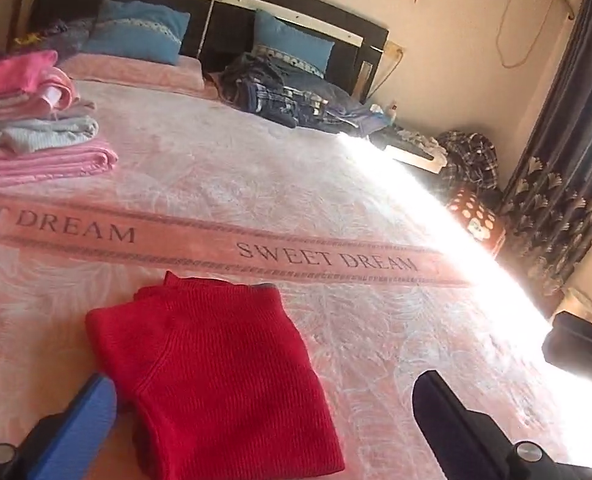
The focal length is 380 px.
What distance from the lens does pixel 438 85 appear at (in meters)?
2.216

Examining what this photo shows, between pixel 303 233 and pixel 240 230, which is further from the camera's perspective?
pixel 303 233

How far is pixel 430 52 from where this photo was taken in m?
2.057

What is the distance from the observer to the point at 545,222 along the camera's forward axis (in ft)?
7.595

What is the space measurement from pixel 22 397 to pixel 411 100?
2435 millimetres

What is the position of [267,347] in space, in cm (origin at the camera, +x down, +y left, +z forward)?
(12.1, 3.1, 40.8)

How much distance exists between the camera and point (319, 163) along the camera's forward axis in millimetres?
1151

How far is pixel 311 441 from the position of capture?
0.347 meters

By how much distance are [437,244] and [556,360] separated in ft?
2.949

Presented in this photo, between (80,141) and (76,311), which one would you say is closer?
(76,311)

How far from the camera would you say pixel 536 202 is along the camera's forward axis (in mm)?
2402

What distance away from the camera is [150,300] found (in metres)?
0.434

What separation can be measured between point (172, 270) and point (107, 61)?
3.723 feet

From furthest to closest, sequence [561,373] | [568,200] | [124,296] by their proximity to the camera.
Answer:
[568,200], [561,373], [124,296]

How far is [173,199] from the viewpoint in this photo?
0.688m

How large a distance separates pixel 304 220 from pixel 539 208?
2.410m

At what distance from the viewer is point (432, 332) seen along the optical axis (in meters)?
0.638

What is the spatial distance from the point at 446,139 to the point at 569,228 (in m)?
1.066

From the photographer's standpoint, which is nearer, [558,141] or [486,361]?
[486,361]

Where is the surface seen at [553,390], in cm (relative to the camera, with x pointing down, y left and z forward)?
(30.8, -57.1, 62.6)

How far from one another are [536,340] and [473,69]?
2.122m

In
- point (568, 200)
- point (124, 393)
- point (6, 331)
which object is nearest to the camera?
point (124, 393)

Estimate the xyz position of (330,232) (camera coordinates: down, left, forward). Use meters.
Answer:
(-0.017, -0.075, 0.809)
